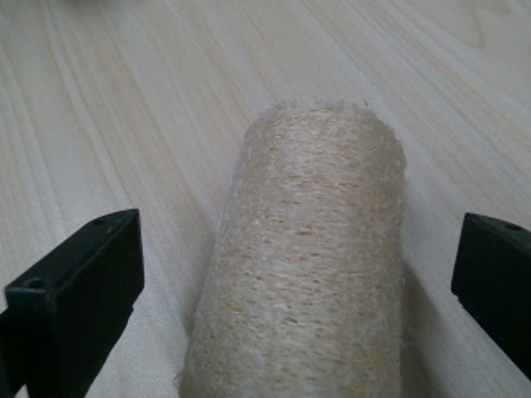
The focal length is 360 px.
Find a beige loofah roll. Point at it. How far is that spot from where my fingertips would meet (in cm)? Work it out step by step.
Where the fingertips would meet: at (290, 219), depth ≈ 11.2 cm
Beige loofah roll: at (294, 337), depth ≈ 6.5 cm
Ahead = object depth − fingertip depth = 6.5 − 11.2 = -4.7 cm
Right of the fingertips ≈ -0.3 cm
Down from the fingertips ≈ 1.9 cm
Straight-line distance = √(ahead² + right² + down²) = √((-4.7)² + (-0.3)² + 1.9²) = 5.1 cm
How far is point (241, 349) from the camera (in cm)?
6.6
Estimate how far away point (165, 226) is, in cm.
12.7
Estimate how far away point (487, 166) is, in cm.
12.6
